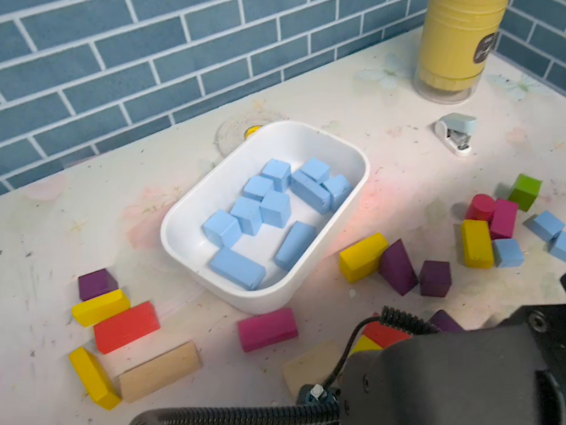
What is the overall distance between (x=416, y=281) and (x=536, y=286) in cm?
14.6

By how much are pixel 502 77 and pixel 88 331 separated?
74.4 cm

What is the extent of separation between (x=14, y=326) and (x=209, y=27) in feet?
1.486

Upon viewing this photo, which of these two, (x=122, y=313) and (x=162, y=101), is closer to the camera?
(x=122, y=313)

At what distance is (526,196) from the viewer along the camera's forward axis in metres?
0.439

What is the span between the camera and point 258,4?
0.624 meters

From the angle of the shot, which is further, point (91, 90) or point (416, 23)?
point (416, 23)

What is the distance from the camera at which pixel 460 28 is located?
53.1 centimetres

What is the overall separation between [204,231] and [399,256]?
23.8 centimetres

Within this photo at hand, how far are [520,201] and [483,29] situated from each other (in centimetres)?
25.4

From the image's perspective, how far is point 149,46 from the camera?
0.575 meters

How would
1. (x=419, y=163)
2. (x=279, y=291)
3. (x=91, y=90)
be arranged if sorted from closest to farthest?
(x=279, y=291), (x=419, y=163), (x=91, y=90)

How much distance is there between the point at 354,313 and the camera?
1.271ft

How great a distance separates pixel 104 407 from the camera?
1.137 ft

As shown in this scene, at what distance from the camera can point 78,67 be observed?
54.5 cm

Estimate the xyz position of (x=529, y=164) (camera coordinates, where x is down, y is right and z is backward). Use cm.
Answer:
(-6.7, 37.0, -50.4)

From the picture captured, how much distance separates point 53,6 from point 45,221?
23.9cm

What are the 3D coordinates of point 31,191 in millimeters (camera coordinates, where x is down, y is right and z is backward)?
(-21, -337, -555)

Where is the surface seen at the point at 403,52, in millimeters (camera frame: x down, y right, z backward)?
(-282, 235, -706)

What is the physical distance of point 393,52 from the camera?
0.707 meters

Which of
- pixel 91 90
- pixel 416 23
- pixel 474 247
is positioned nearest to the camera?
pixel 474 247

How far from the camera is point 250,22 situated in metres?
0.635

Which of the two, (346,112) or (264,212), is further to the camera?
(346,112)
